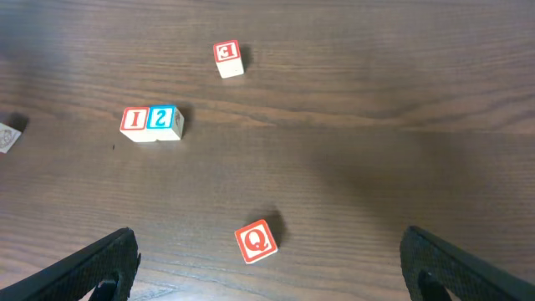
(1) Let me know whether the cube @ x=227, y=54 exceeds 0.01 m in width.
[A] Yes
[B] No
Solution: A
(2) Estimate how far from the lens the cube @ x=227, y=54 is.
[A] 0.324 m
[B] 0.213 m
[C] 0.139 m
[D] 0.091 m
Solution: A
